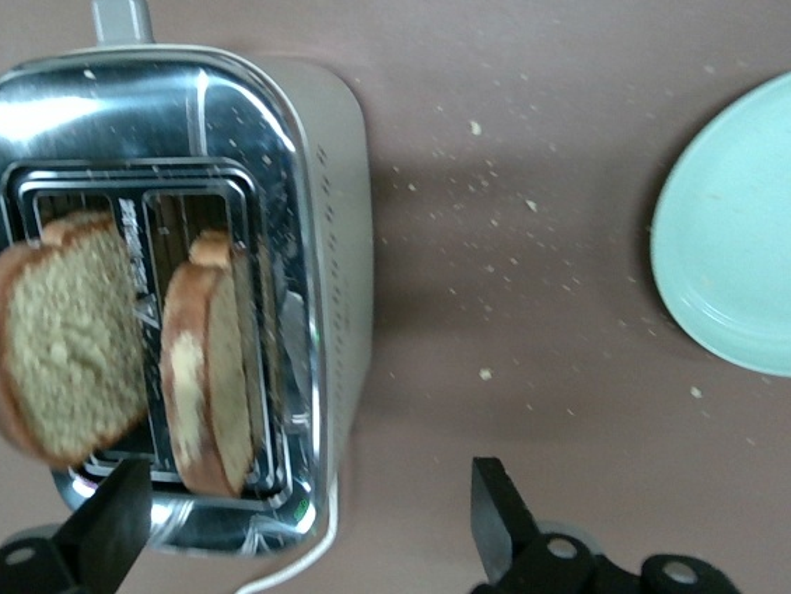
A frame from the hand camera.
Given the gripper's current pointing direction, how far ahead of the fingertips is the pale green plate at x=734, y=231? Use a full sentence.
To be level with the pale green plate at x=734, y=231, the gripper must still advance 189 mm.
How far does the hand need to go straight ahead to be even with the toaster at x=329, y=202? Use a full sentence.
Depth-wise, along the approach, the toaster at x=329, y=202 lies in front of the fingers by 89 mm.
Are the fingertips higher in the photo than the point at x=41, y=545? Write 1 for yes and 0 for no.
1.
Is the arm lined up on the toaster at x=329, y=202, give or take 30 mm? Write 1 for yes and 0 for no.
0
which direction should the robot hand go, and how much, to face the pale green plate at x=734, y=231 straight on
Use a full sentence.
Before approaching the pale green plate at x=734, y=231, the arm must first move 259 mm to the right and 67 mm up.
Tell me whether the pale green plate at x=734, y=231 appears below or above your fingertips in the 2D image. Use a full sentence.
The pale green plate at x=734, y=231 appears above the fingertips in the 2D image.
